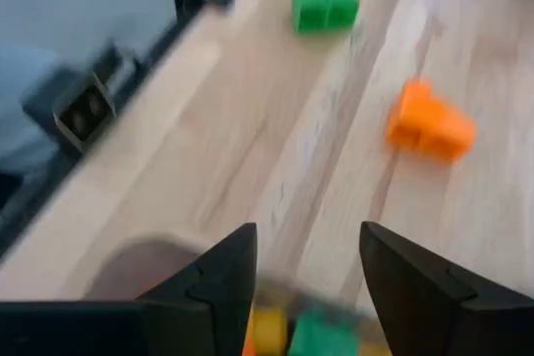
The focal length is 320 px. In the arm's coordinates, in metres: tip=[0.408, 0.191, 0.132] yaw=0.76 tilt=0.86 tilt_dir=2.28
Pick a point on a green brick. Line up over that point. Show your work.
Green brick: pixel (319, 15)
Spot straight below the gripper: (280, 295)
Offset right in the picture ≈ 0.037 m
Offset up in the picture ≈ 0.261 m
Picture right, in the arm's axes = (cos(yaw), sin(yaw)) = (cos(0.76), sin(0.76)) = (0.725, 0.689)
Picture up, in the arm's axes = (-sin(yaw), cos(yaw)) = (-0.689, 0.725)
Move = offset right × picture right + offset up × picture up = 0.037 × (0.725, 0.689) + 0.261 × (-0.689, 0.725) = (-0.153, 0.215) m
Target = tip + move = (0.408, 0.191) + (-0.153, 0.215) = (0.255, 0.406) m
Distance to move = √((-0.153)² + 0.215²) = 0.264 m
Already lined up (within 0.02 m)? 0.264 ≥ 0.02, so no
